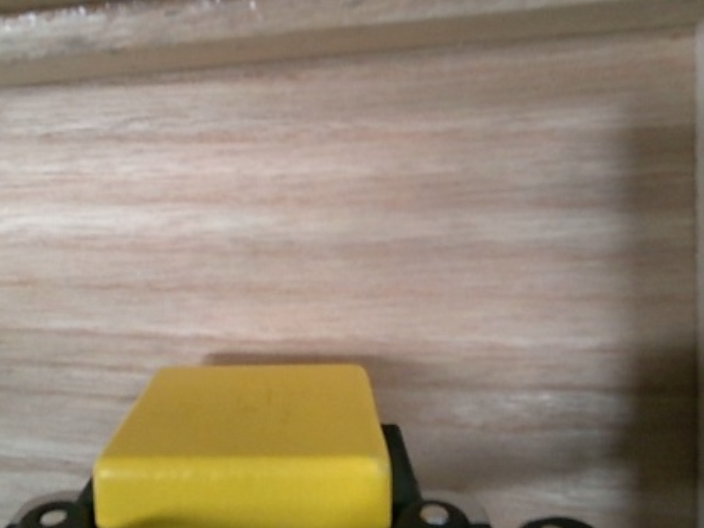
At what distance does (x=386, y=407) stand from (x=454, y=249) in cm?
4.2

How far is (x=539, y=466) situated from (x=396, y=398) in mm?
38

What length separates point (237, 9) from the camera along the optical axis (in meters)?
0.118

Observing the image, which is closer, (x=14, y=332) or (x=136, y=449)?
(x=136, y=449)

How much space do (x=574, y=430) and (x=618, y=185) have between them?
5.9 cm

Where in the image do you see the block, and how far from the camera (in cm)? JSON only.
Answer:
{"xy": [244, 471], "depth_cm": 10.9}

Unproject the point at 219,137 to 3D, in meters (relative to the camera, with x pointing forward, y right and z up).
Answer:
(0.150, -0.031, 0.030)

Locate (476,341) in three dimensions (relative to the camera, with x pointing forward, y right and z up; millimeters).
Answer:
(158, 29, -18)

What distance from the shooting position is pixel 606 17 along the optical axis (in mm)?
130

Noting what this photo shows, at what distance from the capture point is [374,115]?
14.8 centimetres

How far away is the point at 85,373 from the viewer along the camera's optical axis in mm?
164

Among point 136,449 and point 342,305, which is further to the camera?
point 342,305

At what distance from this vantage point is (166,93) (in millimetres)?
149

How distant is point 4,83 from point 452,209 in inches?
4.31

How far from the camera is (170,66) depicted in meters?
0.142

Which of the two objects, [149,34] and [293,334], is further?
[293,334]

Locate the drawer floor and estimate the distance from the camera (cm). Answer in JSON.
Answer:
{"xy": [254, 236], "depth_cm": 15.5}

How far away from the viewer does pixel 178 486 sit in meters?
0.108

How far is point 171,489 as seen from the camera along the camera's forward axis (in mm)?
107
